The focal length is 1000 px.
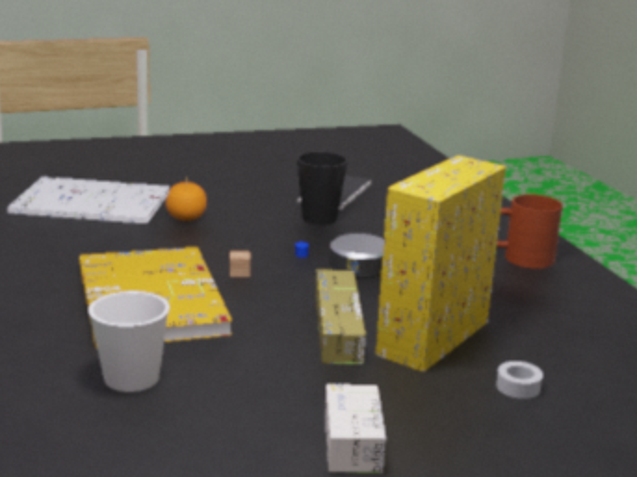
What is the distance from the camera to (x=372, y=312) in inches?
50.35

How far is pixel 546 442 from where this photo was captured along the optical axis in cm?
101.4

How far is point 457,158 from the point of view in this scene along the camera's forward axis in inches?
47.57

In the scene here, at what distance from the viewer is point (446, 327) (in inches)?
45.76

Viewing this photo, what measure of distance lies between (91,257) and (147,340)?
0.343 metres

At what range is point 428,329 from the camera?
1120mm

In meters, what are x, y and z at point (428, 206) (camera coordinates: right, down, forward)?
(0.118, -0.034, 1.073)

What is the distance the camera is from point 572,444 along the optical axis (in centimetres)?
101.3

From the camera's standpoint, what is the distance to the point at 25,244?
4.728 feet

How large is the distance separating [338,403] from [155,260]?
1.497 ft

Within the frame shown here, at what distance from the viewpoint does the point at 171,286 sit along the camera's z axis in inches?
50.43

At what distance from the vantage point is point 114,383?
1073 mm

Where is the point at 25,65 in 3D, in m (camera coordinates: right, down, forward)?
(-0.740, -0.434, 2.549)

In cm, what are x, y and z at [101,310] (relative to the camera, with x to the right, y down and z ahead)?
(-23.5, 7.9, 108.8)

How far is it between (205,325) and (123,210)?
0.427 m
